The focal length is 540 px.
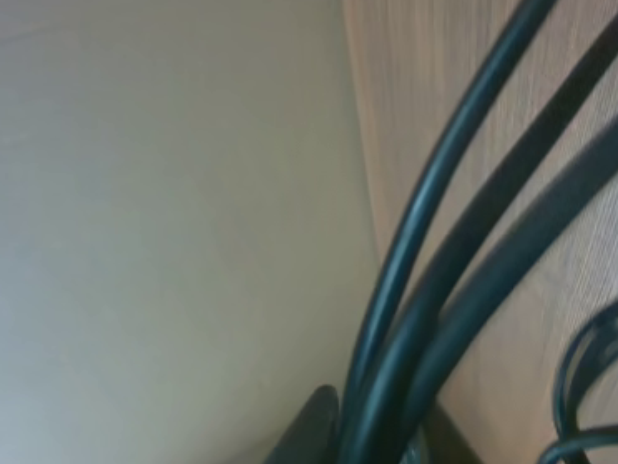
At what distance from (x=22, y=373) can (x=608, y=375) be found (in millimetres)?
629

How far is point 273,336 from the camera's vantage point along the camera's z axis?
0.852 metres

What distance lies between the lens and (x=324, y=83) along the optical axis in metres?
0.606

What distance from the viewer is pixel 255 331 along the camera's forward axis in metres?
0.823

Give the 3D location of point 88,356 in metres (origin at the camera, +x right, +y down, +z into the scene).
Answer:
(-0.268, 0.153, 0.708)

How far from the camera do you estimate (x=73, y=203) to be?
572 millimetres

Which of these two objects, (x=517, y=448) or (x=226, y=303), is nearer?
(x=517, y=448)

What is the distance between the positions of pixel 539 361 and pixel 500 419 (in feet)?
0.647

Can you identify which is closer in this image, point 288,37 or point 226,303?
point 288,37

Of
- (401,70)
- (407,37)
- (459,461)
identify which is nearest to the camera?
(459,461)

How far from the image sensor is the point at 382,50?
1.630 feet

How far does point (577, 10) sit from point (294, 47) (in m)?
0.349

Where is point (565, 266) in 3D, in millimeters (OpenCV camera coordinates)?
(186, 26, 371)

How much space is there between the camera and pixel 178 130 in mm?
570

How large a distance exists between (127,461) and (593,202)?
32.01 inches

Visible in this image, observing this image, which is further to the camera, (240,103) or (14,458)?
(14,458)

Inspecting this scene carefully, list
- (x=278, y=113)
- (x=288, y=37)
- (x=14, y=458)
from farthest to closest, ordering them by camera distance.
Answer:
(x=14, y=458)
(x=278, y=113)
(x=288, y=37)

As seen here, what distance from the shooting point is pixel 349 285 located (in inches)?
33.53

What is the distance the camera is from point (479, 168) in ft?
1.394

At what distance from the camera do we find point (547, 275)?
1.305 feet

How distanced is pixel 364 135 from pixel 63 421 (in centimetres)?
54.4

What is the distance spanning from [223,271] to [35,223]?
0.752 feet

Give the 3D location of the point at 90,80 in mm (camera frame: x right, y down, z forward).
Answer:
(-193, -136, 504)
